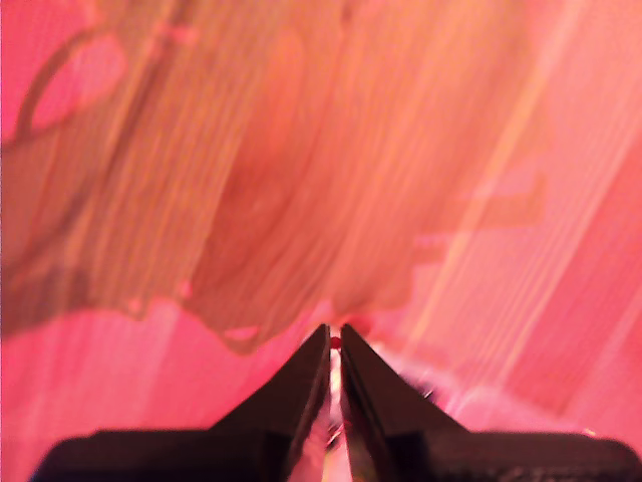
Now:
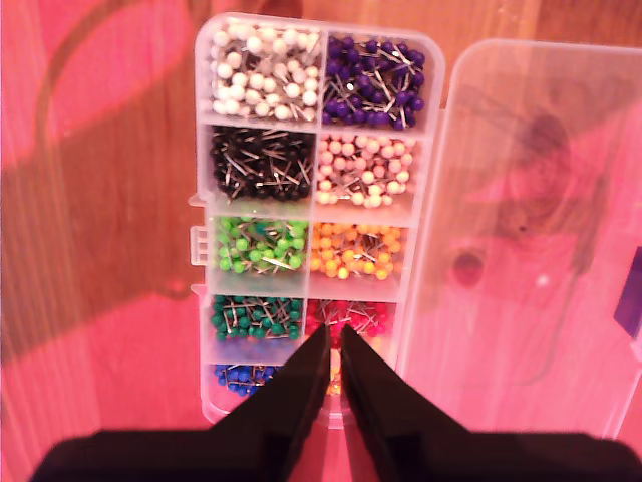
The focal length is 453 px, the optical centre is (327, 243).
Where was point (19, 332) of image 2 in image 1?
out of view
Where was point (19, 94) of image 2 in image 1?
[140, 336]
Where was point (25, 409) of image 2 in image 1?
out of view
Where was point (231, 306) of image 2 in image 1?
out of view
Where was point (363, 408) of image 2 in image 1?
on the gripper
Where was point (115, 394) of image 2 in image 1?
out of view
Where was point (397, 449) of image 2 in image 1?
on the gripper
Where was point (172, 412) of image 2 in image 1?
out of view
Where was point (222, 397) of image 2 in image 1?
out of view
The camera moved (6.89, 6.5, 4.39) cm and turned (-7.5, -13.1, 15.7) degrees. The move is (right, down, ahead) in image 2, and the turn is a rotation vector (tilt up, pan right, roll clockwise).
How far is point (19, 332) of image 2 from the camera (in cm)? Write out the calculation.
In image 1: out of view, so can't triangulate
Estimated depth ≈ 15.8 cm
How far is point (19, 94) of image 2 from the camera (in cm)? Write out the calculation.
In image 1: (140, 336)
Lens distortion: small
Corrected for the turn = (140, 336) rotated by (7.5, 13.1, -15.7) degrees = (275, 302)
Parallax in x = 275 − 19 = 256 px
Pixels from centre = 275 − 327 = -52 px
Depth = (focal length × move right − pixels from centre × move ahead) / parallax = (453 × 6.89 − (-52) × 4.39) / 256 = (3121.17 − (-228.28)) / 256 = 3349.45 / 256 = 13.1 cm
